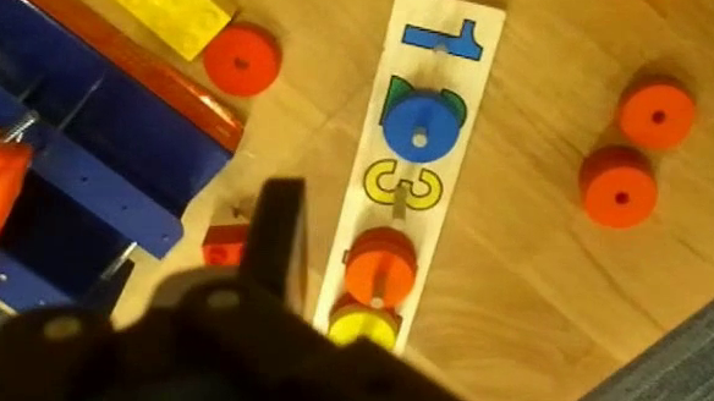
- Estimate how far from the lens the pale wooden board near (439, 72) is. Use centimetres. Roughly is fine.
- 44 cm
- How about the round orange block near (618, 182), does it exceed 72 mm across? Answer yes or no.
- no
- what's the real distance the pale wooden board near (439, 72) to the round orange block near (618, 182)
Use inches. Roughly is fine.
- 4 in
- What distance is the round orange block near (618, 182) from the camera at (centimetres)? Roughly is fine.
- 45 cm
